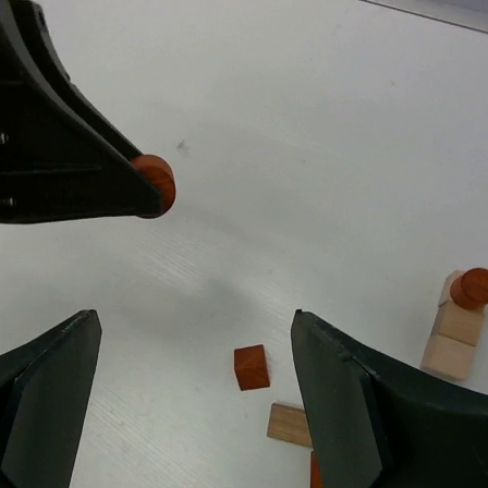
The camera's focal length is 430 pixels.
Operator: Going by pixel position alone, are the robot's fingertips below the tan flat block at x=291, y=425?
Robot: no
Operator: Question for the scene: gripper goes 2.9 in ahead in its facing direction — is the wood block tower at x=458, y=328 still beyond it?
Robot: yes
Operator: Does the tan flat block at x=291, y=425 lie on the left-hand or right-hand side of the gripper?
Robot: right
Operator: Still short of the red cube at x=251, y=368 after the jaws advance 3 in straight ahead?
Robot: yes
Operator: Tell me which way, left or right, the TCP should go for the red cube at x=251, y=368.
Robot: right
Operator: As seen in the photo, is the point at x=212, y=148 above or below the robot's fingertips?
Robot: above
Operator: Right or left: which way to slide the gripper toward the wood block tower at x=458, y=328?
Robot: right
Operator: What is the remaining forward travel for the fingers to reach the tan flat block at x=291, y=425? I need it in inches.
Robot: 2.3
